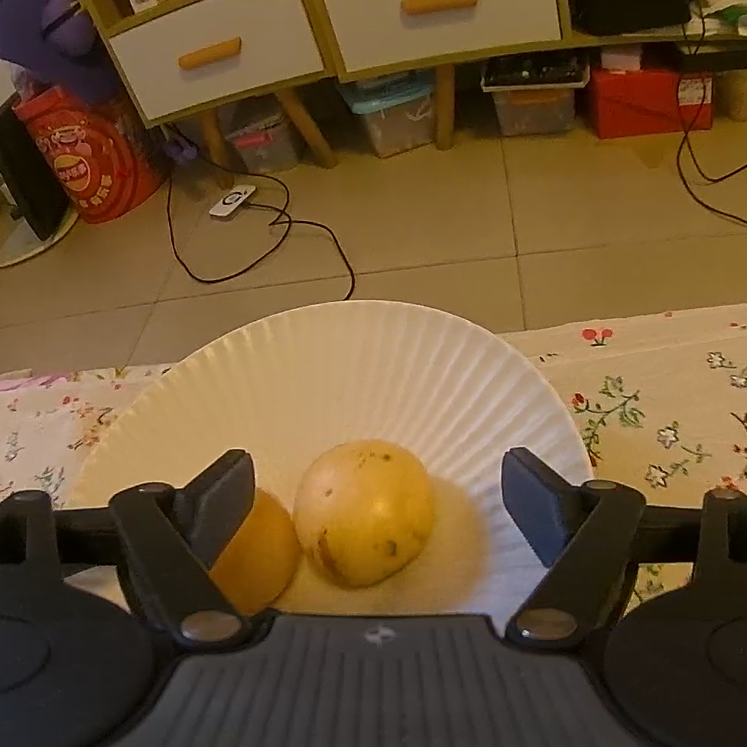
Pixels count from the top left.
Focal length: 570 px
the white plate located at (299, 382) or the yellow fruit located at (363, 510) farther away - The white plate.
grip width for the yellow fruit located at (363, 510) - 4.6 centimetres.
